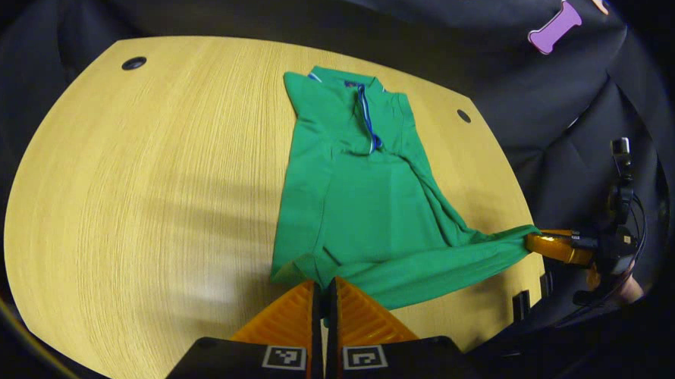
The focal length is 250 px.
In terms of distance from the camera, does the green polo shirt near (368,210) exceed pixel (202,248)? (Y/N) Y
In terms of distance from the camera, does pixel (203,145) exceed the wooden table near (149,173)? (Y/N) Y
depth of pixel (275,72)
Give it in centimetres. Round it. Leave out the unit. 42
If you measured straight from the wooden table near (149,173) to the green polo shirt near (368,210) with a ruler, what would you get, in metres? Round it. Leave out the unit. 0.30
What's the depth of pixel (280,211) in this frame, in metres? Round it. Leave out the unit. 0.28
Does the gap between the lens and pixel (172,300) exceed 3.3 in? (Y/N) Y
